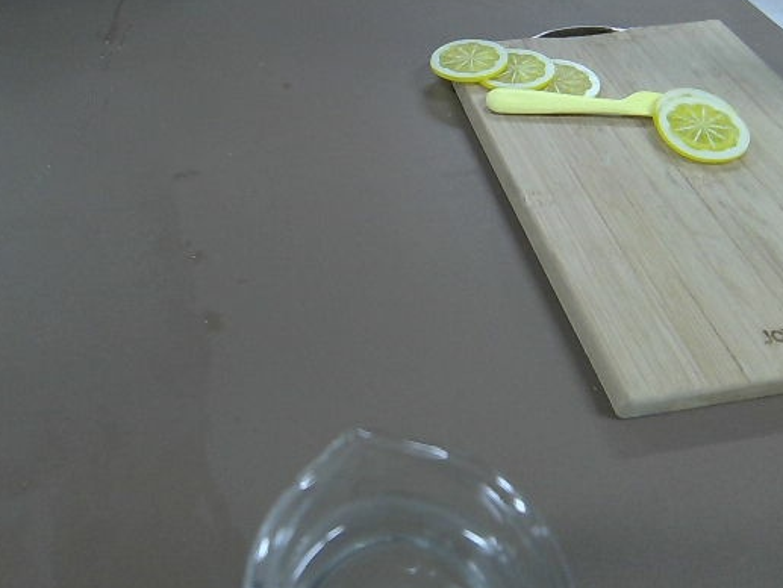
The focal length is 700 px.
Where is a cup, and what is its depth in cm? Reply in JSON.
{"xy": [386, 519], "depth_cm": 31.7}
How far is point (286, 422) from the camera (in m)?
0.348
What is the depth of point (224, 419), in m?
0.350
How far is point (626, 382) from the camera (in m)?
0.343
